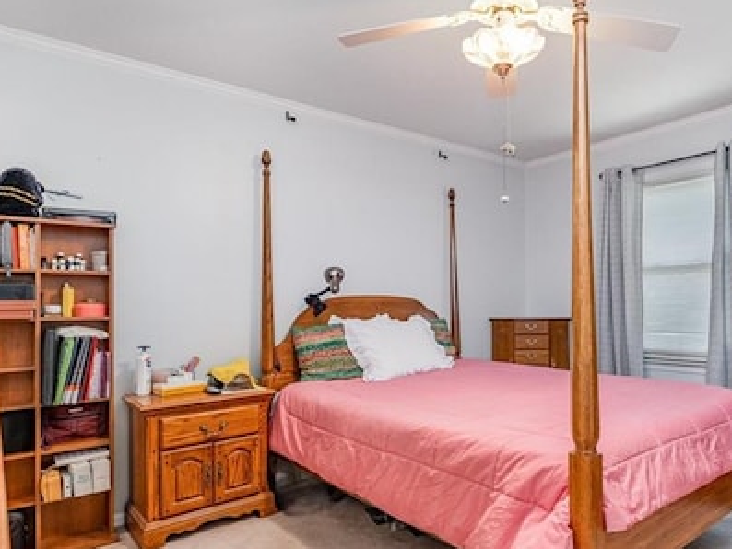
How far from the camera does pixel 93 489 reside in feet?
8.87

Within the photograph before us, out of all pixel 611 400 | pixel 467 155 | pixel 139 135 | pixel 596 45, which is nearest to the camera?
pixel 611 400

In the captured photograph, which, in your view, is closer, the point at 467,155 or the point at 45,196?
the point at 45,196

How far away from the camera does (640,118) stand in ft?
11.9

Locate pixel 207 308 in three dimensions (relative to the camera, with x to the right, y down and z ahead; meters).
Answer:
(-0.93, 0.21, 3.33)

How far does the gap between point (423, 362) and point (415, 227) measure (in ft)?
4.11

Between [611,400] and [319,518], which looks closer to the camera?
[611,400]

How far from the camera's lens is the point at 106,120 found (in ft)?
10.2

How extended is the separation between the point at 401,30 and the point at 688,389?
2.13m

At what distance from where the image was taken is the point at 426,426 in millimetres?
2040

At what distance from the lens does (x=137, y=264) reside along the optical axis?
3118 millimetres

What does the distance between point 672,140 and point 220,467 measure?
12.3ft

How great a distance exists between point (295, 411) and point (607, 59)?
2594 millimetres

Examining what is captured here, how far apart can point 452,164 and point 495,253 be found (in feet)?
2.94

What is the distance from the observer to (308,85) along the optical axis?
334cm

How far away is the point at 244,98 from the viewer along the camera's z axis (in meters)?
3.50

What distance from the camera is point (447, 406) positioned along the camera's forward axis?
233 cm

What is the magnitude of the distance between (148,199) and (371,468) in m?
2.00

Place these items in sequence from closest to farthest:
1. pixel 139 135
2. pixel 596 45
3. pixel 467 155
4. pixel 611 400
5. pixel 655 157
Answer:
pixel 611 400 → pixel 596 45 → pixel 139 135 → pixel 655 157 → pixel 467 155

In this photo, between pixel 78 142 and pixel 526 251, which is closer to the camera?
pixel 78 142

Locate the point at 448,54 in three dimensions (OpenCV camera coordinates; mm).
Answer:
(463, -1178, 2822)

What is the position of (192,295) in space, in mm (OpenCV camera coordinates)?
(-1001, 134, 3277)

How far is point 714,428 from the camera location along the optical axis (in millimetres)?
1989
